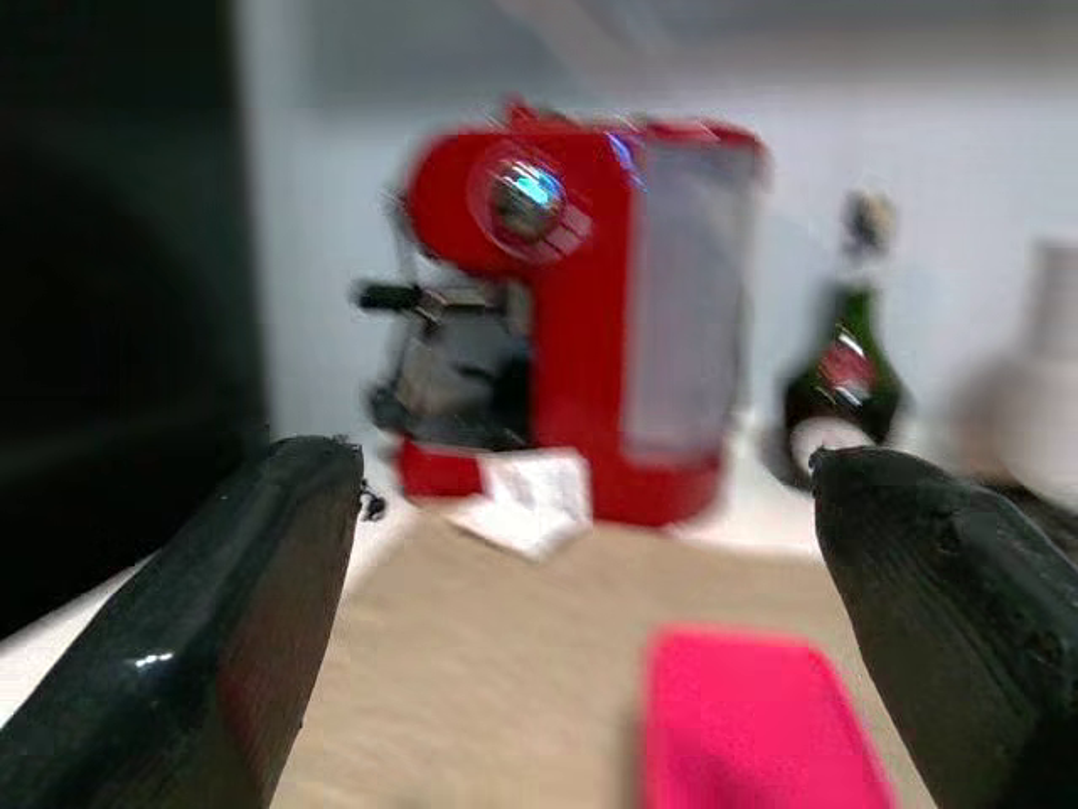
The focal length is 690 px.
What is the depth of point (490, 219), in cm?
46.4
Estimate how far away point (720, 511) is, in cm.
53.1
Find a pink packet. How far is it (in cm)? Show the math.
Position in the image: (758, 727)
Edges: (644, 717), (856, 717)
Size in the image = 856 - 644 = 212 px
Real size ≈ 6.3 cm
Distance = focal length × real size / size in the image = 690 × 6.3 / 212 = 20.5 cm
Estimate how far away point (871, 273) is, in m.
0.54
